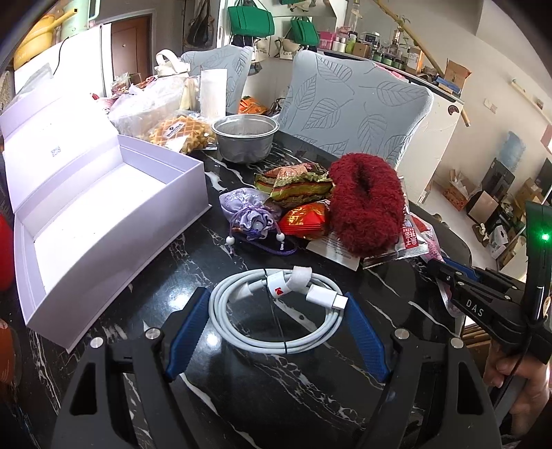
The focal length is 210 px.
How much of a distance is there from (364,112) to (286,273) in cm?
55.1

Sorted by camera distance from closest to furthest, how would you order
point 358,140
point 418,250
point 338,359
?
point 338,359 < point 418,250 < point 358,140

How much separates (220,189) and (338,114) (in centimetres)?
45.8

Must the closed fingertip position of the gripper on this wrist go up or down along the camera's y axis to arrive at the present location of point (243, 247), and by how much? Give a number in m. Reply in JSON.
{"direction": "up", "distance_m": 0.022}

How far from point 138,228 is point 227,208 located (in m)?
0.081

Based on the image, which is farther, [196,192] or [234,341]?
[196,192]

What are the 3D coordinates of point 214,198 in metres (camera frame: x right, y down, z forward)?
(-0.071, -0.042, 0.240)

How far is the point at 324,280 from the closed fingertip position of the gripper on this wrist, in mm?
32

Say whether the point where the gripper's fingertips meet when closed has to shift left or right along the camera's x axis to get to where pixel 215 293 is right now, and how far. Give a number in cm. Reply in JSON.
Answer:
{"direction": "left", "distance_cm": 3.3}

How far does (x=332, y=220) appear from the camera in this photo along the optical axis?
17.6 centimetres

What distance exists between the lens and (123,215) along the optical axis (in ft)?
0.671

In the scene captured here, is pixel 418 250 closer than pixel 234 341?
No

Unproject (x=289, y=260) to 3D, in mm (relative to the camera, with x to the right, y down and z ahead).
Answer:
(14, 24, 193)

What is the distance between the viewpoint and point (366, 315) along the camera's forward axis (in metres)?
0.086

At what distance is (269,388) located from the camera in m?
0.118

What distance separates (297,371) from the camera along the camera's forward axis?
128 millimetres

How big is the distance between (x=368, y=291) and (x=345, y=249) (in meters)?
0.047

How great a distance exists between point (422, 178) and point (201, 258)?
1.650 m

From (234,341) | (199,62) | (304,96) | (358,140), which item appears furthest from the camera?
(199,62)

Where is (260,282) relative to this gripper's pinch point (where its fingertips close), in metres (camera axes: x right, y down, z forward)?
(-0.008, -0.007, -0.011)

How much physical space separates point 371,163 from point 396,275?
0.115 meters

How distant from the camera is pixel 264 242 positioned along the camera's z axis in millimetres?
202

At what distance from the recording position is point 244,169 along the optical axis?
0.944 ft

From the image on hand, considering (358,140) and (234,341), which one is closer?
(234,341)

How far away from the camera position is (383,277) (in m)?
0.187

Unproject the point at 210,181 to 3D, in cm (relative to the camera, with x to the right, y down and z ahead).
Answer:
(-8.4, -6.7, 26.2)

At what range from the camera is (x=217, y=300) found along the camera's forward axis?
0.363 feet
